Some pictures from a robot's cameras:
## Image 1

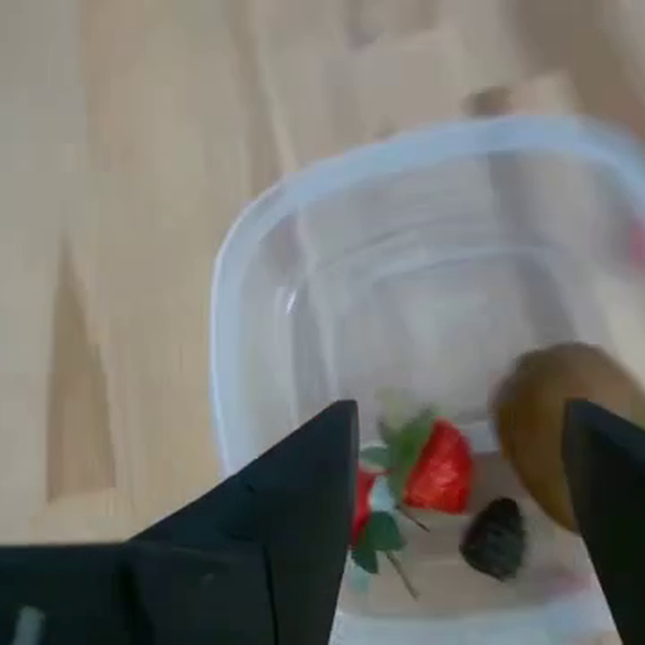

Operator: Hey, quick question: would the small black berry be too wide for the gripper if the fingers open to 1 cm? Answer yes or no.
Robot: yes
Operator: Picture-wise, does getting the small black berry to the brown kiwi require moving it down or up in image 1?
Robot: up
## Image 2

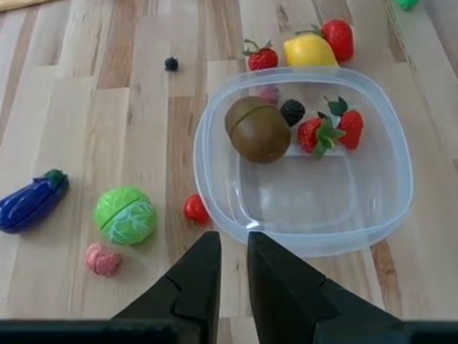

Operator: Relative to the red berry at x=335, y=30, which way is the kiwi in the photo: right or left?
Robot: left
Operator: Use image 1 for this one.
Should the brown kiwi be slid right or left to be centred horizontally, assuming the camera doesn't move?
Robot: left
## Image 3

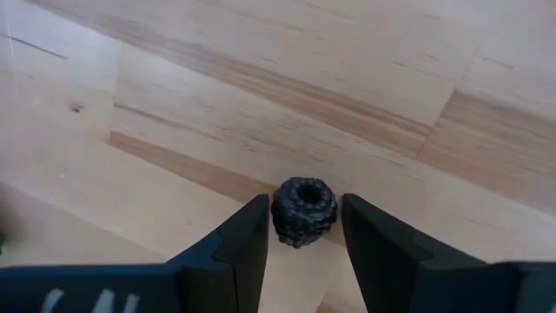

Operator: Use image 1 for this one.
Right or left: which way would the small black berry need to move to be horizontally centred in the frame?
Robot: left
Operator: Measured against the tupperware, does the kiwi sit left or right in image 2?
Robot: left
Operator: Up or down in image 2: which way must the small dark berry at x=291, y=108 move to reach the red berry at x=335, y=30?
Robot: up
